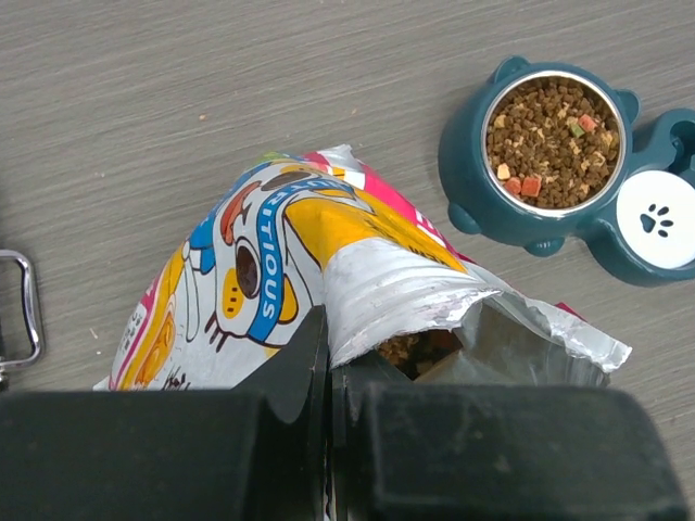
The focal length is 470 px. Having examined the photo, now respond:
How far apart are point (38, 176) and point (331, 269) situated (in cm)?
41.1

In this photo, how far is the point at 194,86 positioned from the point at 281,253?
34.7 centimetres

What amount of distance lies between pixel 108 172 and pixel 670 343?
54.1 centimetres

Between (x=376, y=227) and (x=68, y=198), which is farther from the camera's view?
(x=68, y=198)

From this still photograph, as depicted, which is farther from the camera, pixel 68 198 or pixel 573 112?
pixel 68 198

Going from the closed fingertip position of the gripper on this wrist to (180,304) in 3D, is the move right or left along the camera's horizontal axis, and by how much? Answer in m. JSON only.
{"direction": "left", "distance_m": 0.073}

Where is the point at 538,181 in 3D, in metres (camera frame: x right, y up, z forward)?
(0.154, 0.064, 0.382)

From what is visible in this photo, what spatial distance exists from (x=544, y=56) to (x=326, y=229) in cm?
43.2

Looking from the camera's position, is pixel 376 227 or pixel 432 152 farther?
pixel 432 152

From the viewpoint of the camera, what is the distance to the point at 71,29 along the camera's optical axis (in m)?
0.449

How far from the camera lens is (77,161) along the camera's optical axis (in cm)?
42.7

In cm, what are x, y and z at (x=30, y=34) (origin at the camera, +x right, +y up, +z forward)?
(-30.8, 22.0, 44.5)

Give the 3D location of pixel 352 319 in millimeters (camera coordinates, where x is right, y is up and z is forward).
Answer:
(1, -14, 111)

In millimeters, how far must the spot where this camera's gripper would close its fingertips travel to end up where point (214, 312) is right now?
67

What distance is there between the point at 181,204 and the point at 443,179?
0.243m

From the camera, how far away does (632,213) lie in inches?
16.93

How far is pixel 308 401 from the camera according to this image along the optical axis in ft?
0.253

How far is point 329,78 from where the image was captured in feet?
1.497

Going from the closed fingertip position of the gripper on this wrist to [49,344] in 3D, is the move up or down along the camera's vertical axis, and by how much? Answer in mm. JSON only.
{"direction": "down", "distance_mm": 54}

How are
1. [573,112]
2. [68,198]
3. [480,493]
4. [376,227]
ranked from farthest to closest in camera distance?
[68,198] > [573,112] > [376,227] > [480,493]

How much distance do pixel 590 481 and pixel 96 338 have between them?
44.1cm

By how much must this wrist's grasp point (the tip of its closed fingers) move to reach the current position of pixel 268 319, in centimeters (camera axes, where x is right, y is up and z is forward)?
(-2.1, -0.2, 1.5)

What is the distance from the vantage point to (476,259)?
1.426 ft

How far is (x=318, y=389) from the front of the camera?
0.279ft

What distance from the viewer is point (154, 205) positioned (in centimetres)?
42.4

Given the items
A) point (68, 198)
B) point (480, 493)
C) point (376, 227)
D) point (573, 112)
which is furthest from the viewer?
point (68, 198)

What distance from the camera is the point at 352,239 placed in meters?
0.138
